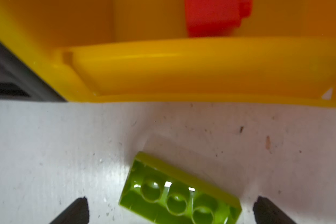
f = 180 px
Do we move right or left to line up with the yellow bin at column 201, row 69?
right

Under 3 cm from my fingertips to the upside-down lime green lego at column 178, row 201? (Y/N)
Y

